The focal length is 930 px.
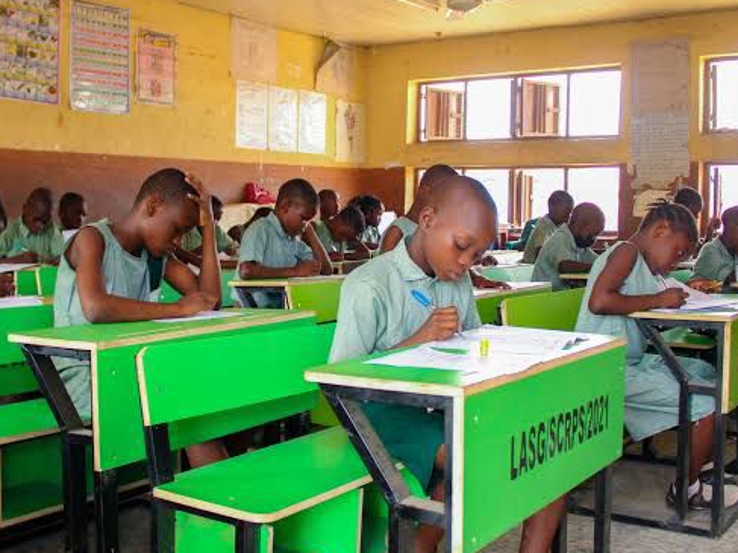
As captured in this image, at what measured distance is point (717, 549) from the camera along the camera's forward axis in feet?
10.3

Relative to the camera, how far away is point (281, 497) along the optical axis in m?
2.03

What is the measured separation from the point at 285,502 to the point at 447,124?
9905mm

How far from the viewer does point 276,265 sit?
5356mm

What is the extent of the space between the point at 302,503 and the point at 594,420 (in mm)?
801

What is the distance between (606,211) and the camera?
412 inches

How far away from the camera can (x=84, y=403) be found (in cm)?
277

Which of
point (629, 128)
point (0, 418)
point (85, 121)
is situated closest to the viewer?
point (0, 418)

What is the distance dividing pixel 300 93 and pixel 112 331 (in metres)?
8.66

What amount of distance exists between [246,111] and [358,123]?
7.23 ft

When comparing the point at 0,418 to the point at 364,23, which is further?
the point at 364,23

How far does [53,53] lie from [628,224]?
240 inches

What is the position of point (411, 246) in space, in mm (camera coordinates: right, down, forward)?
(109, -79, 2426)

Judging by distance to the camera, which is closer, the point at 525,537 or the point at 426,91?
the point at 525,537

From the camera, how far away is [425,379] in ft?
5.72

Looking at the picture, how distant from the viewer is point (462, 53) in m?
11.2

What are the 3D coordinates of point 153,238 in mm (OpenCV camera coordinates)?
(-691, -122, 2965)

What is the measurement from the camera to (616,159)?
33.8ft

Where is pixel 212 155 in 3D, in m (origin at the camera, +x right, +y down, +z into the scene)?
(-1.62, -1.26, 9.61)

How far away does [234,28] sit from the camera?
32.1 feet

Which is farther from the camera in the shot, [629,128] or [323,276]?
[629,128]

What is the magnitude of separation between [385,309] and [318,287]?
1690 millimetres

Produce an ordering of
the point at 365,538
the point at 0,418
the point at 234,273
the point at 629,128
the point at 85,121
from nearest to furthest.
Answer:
1. the point at 365,538
2. the point at 0,418
3. the point at 234,273
4. the point at 85,121
5. the point at 629,128
